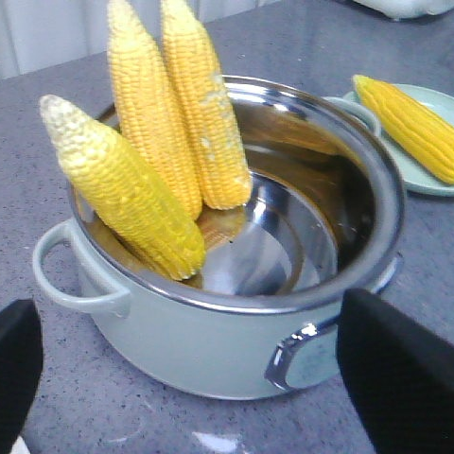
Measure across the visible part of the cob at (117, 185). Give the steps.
True size ≈ 4.2 cm
Endpoints: (92, 207), (146, 161)
Size in the image = sqrt((146 - 92)^2 + (207 - 161)^2) = 71 px
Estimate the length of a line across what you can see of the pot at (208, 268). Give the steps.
True size ≈ 26.0 cm
Endpoints: (148, 374), (309, 95)
Size in the image = sqrt((309 - 148)^2 + (374 - 95)^2) = 322 px
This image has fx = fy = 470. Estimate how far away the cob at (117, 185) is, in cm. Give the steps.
Depth = focal length * true size / size in the image = 470 * 4.2 / 71 = 27.8 cm
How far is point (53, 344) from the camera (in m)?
0.381
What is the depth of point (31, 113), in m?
0.593
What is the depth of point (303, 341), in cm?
27.5
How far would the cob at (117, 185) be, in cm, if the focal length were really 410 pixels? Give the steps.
Depth = focal length * true size / size in the image = 410 * 4.2 / 71 = 24.3 cm
